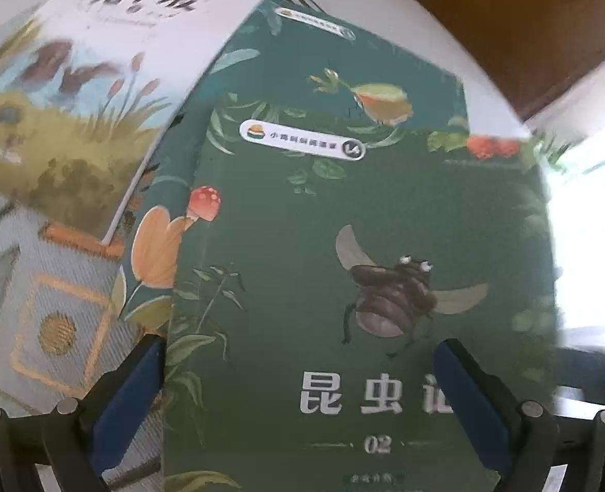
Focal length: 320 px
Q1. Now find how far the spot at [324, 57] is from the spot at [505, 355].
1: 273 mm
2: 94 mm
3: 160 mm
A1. 3

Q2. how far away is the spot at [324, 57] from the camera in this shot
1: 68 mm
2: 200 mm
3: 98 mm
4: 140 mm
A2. 4

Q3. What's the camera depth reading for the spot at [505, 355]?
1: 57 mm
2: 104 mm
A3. 2

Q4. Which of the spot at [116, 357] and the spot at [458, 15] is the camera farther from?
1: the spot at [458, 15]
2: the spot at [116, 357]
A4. 1

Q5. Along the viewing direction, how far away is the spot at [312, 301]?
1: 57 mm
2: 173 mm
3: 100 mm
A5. 3

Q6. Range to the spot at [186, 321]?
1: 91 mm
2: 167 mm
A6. 1

